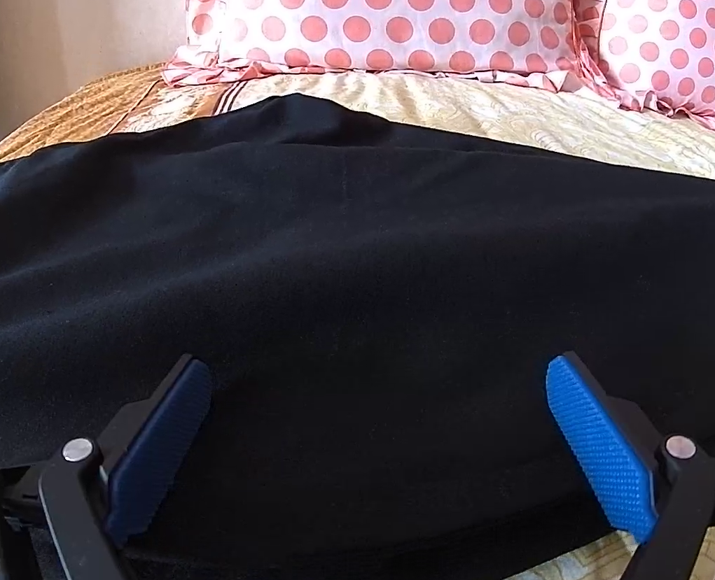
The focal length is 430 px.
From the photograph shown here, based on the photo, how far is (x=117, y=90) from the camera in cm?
38.5

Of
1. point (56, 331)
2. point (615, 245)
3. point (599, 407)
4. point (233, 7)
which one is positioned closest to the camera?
point (599, 407)

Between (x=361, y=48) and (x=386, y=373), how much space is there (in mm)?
383

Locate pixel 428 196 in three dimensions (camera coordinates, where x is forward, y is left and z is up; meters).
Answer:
(0.189, -0.032, 0.042)

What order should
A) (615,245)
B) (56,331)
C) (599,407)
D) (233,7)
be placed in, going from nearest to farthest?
(599,407) < (56,331) < (615,245) < (233,7)

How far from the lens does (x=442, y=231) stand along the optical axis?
0.152 metres

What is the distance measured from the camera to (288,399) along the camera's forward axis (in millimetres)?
120

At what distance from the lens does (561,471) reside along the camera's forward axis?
0.103m

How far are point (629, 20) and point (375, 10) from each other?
33.4 centimetres

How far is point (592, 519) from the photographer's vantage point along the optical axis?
0.093 metres

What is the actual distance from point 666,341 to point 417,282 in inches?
3.87

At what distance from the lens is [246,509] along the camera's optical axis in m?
0.097

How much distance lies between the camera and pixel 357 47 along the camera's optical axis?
0.393 metres

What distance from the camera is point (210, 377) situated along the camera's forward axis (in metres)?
0.117

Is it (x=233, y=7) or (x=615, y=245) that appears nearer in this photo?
(x=615, y=245)

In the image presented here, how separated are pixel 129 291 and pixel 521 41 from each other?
44.9 cm

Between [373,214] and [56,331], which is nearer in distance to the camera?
[56,331]

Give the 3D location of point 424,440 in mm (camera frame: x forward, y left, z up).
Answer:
(112, -18, -42)

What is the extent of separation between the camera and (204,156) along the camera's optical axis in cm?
21.5

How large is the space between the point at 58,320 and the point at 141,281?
37mm

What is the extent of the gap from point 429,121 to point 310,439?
0.852ft

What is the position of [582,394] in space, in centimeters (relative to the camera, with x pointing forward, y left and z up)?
(9.1, -5.3, -2.6)

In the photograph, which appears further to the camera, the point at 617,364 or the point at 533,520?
the point at 617,364
